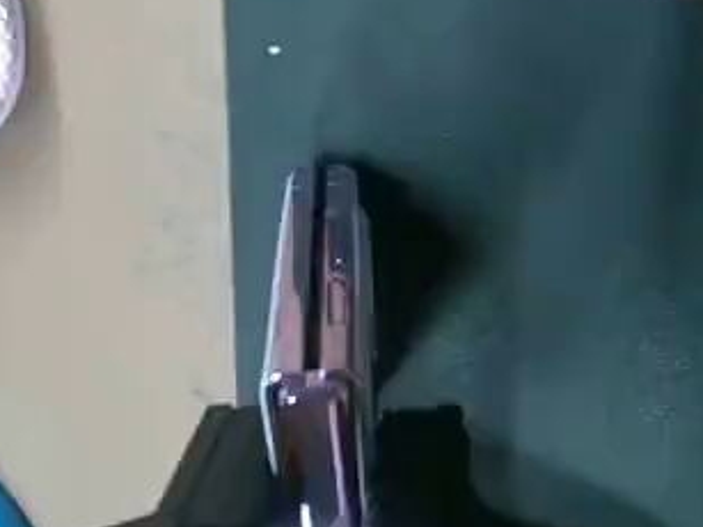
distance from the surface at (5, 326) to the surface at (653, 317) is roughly 198 mm
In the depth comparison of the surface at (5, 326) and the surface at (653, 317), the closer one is the surface at (653, 317).
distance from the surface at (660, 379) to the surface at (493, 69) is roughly 82 mm
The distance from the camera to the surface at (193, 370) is 264 mm.
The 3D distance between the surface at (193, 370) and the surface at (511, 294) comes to 101 mm.
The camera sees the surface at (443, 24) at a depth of 188 mm.
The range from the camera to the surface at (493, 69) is 189 mm.
